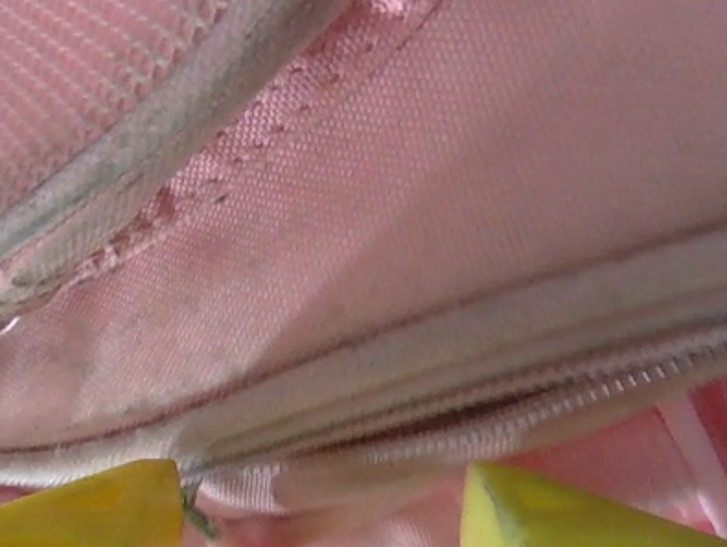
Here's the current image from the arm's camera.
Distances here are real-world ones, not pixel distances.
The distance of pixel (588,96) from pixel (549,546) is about 50 mm.
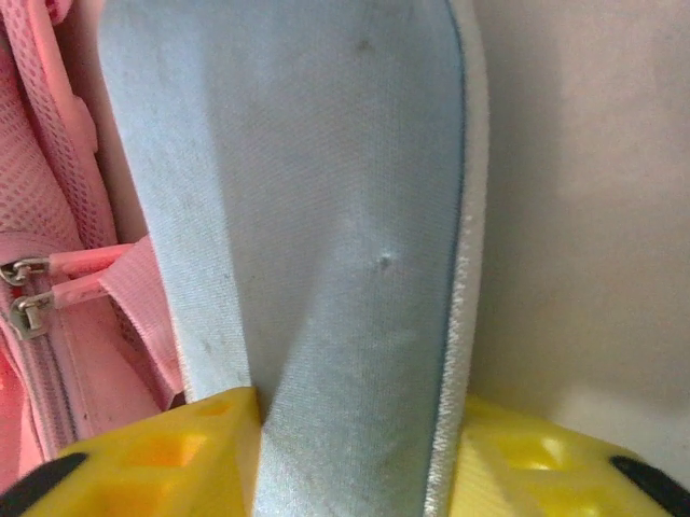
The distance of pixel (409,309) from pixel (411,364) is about 10 mm.
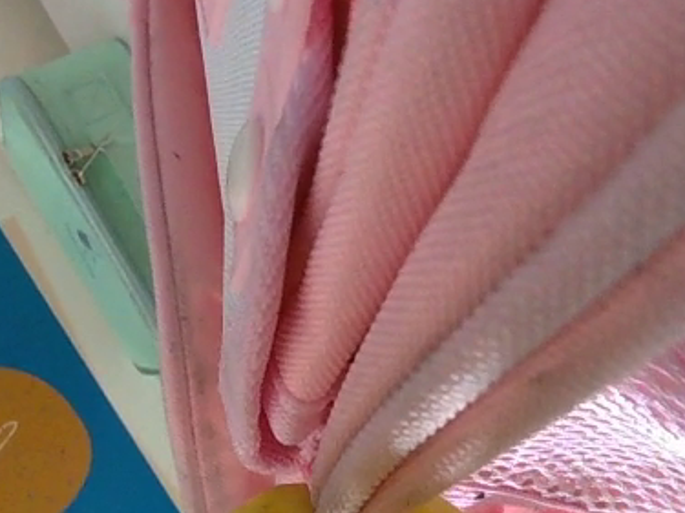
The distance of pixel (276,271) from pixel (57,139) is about 444 mm.
